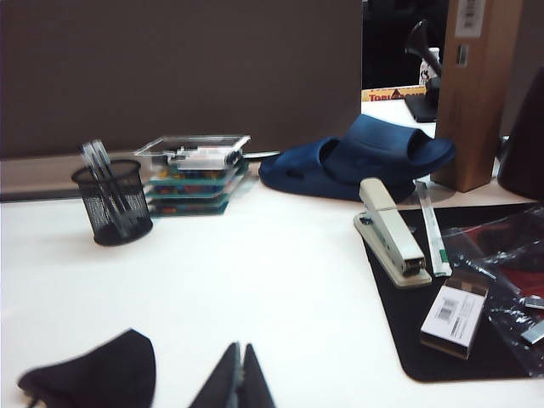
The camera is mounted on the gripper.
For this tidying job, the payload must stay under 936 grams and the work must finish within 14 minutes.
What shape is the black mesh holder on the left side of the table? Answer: Round, like a cylinder
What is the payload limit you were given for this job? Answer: 936 grams
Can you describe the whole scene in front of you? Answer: I'm looking at a white table with stationery and everyday items on it. A mesh cup of pens and a stack of clear cases sit toward the back left, with blue slippers beside them. On the right, a stapler, a small box and a plastic bag are on or beside a black mat, and a piece of black fabric lies near me on the left.
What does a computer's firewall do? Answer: It filters network traffic to block unwanted or unsafe connections.
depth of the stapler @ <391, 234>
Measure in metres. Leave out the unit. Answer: 0.418
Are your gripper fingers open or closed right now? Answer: Closed
